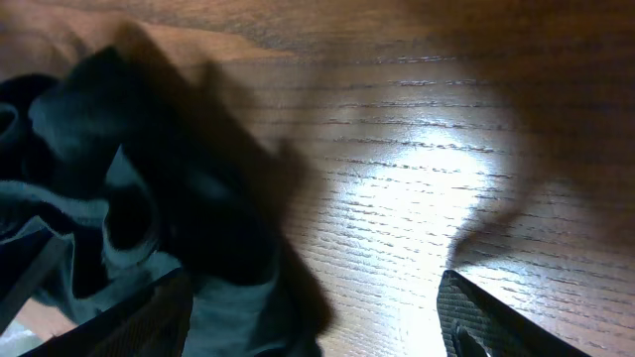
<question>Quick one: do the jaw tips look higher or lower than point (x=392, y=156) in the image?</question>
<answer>lower</answer>
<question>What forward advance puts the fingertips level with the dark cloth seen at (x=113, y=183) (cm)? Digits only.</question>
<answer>3.0</answer>
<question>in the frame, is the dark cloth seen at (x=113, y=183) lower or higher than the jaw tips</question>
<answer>higher</answer>
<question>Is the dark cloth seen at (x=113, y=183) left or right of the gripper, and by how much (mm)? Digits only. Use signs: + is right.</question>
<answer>-72</answer>
